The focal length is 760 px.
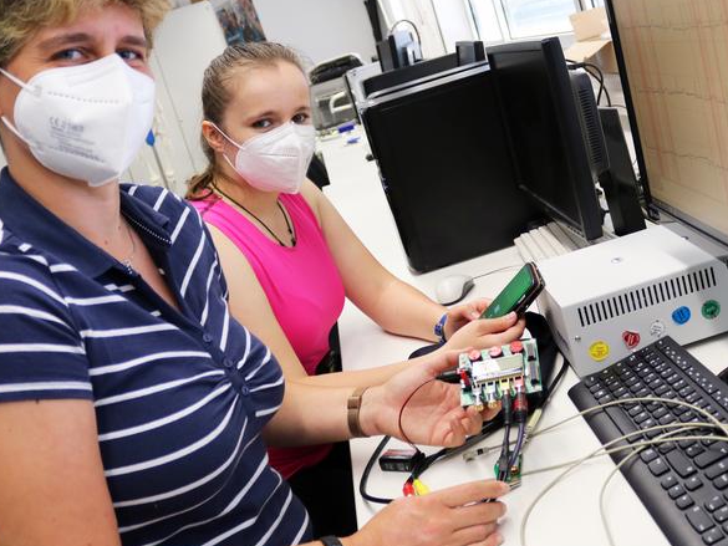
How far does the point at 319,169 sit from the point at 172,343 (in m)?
3.28

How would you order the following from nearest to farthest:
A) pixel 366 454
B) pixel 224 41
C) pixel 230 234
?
pixel 366 454 < pixel 230 234 < pixel 224 41

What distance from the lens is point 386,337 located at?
1553mm

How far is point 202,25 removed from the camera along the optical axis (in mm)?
7759

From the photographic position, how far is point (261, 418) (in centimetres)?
107

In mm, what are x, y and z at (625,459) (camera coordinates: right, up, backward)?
(273, -195, -791)

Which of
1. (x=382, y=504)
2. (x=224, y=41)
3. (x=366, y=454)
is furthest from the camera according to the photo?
(x=224, y=41)

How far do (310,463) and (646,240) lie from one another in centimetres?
69

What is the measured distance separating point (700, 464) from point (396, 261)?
128 centimetres

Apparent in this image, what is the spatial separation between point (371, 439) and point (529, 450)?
0.97 ft

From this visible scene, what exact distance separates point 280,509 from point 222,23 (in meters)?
7.09

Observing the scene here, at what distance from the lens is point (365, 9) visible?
815 cm

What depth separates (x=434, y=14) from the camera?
5729mm

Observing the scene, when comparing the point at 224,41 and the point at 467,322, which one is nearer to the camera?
the point at 467,322

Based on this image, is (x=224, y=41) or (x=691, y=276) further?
(x=224, y=41)

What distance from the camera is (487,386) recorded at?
94 cm

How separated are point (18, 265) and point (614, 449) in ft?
2.16

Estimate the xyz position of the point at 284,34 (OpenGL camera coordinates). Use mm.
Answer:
(-866, 2601, -8168)

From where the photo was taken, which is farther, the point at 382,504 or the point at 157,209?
the point at 157,209

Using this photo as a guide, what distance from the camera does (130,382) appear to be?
0.85m

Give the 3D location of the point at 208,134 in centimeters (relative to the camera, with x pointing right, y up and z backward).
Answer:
(-33, 30, -162)

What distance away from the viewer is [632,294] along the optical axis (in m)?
0.96

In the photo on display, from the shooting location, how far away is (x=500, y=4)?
490 centimetres
